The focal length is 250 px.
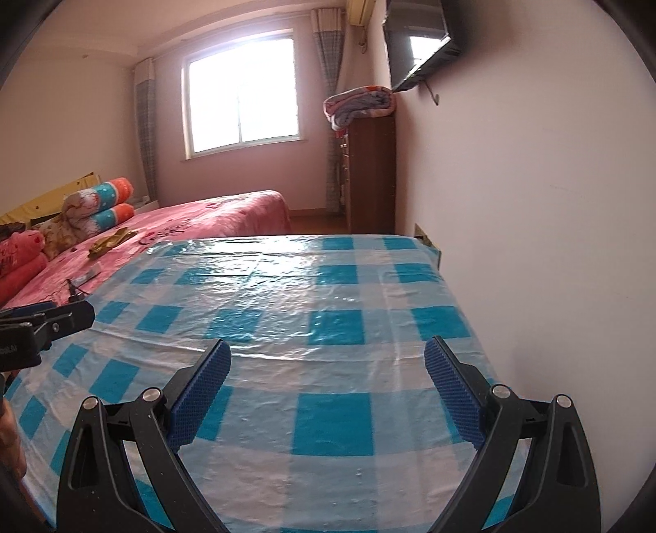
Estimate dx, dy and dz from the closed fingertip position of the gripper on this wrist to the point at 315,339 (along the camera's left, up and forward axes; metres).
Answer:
(0.015, -0.030, 0.112)

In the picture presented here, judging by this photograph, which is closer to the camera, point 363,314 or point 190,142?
point 363,314

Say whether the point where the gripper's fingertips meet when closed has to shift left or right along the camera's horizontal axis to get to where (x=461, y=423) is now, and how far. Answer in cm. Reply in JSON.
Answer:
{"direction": "right", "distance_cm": 4.5}

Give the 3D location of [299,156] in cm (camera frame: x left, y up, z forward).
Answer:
(33.5, 123.7, 249.6)

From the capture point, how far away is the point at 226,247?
1.511 feet

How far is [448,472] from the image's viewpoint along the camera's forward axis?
0.113 m

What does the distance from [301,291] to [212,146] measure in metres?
3.003

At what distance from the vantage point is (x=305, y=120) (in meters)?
2.314

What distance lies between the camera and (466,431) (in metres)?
0.063

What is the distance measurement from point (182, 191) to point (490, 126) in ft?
10.374

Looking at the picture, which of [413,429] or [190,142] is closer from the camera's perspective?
[413,429]

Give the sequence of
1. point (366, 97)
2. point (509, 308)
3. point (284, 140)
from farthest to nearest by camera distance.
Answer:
point (284, 140) > point (366, 97) > point (509, 308)

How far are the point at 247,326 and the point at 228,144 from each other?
293.6 cm

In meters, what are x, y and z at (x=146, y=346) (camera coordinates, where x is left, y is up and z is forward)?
(0.207, -0.084, 0.221)

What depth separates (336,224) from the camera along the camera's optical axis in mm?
2426

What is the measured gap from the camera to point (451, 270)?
81.3 cm

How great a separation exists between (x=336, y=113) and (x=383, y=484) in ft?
5.317

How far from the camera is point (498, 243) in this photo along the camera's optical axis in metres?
0.511

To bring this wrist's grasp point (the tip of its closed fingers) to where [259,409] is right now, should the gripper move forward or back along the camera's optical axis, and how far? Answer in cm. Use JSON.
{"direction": "forward", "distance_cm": 4.1}

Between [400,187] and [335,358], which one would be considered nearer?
[335,358]

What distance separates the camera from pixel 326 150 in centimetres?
245.8

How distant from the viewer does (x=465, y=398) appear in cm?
7.0

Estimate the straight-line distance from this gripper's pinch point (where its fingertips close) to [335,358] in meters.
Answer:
0.099

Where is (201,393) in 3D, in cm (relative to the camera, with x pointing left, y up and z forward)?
(4.8, -4.6, 7.7)

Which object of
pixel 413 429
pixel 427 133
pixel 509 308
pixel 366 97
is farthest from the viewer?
pixel 366 97

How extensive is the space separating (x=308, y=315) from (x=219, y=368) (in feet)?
0.596

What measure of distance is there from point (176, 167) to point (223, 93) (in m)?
1.063
